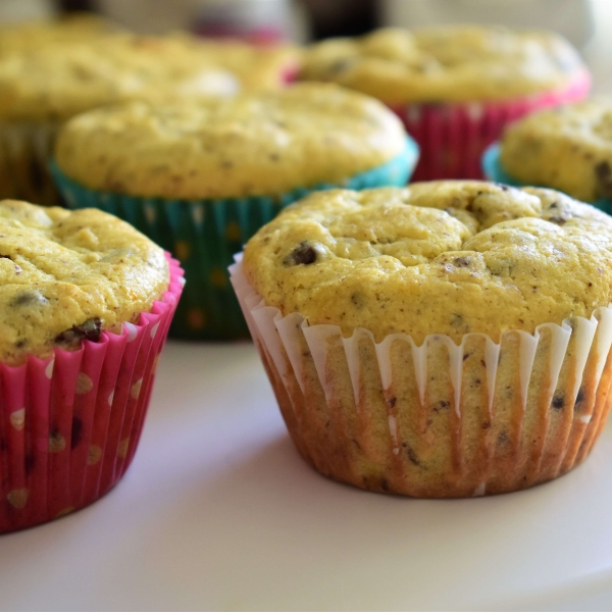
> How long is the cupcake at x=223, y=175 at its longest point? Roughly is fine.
7 cm
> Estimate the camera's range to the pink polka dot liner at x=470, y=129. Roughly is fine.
30 cm
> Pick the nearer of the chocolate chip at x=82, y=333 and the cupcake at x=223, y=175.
the chocolate chip
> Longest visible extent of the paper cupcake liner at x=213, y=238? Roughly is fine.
7 cm
